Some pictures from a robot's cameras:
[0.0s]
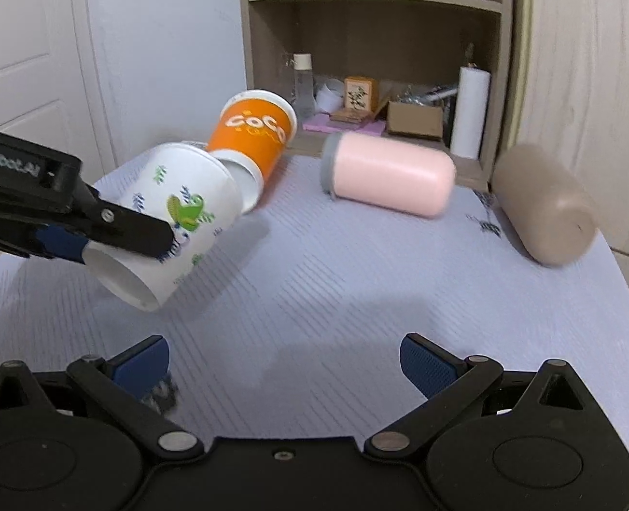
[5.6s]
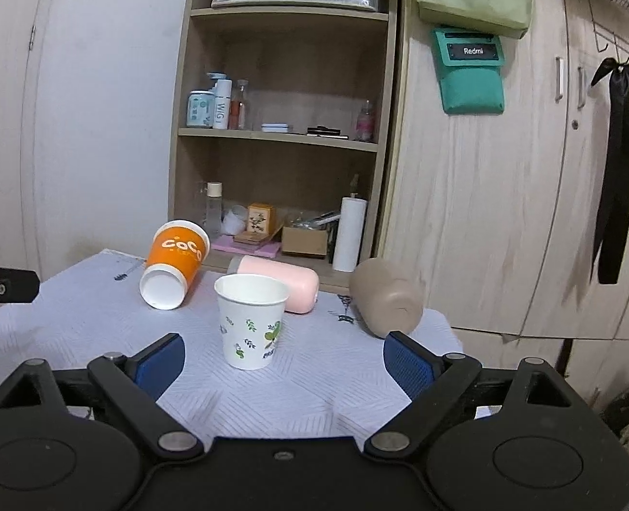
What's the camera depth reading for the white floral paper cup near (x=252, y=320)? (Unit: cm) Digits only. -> 31.7
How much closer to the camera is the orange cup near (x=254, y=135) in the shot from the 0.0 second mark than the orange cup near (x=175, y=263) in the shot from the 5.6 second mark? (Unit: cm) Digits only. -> 11.4
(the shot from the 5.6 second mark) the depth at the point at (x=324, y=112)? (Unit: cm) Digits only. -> 98.0
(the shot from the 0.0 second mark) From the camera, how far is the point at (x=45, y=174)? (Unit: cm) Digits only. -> 8.2
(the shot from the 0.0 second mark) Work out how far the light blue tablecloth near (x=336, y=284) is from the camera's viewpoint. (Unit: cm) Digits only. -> 24.4
